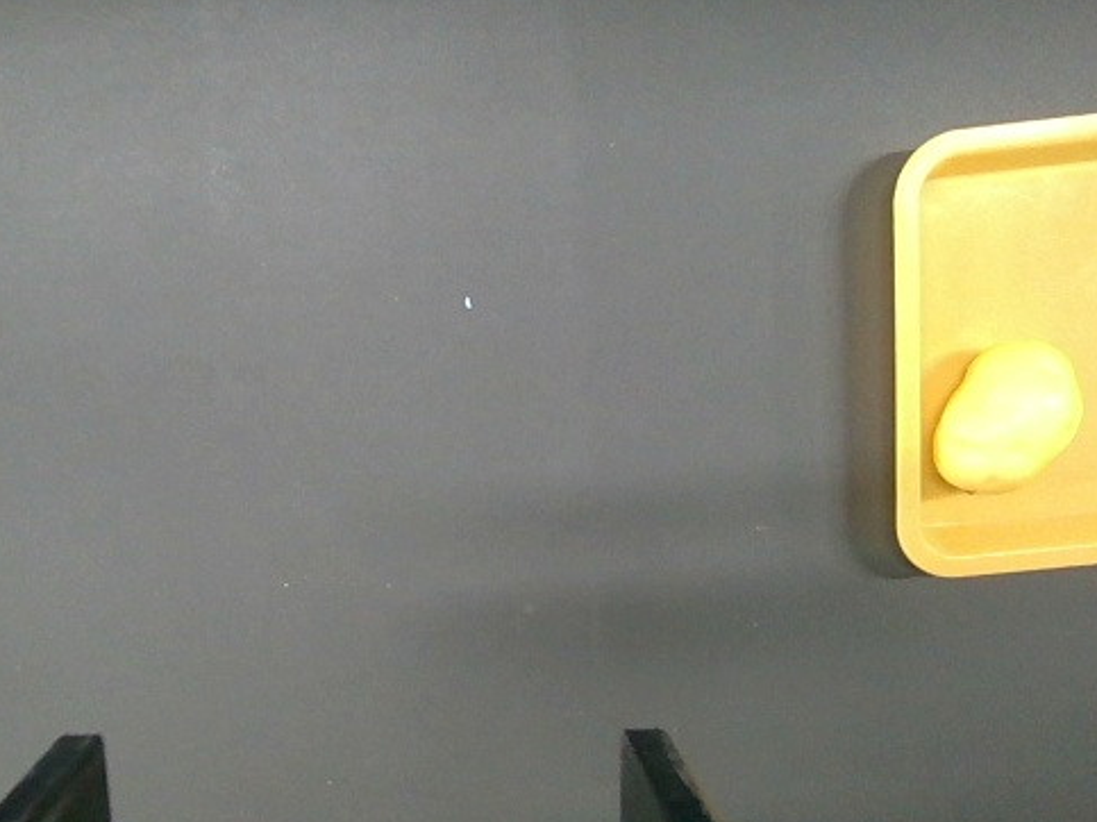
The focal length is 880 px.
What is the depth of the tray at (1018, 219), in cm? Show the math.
True span ≈ 25.9 cm
Opposite edges: (1018, 123), (1018, 568)
Span in the image = 568 - 123 = 445 px
Depth = focal length · true span / span in the image = 880 · 25.9 / 445 = 51.2 cm
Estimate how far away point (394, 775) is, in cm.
59.9
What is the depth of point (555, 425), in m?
0.552
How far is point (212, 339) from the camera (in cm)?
54.7
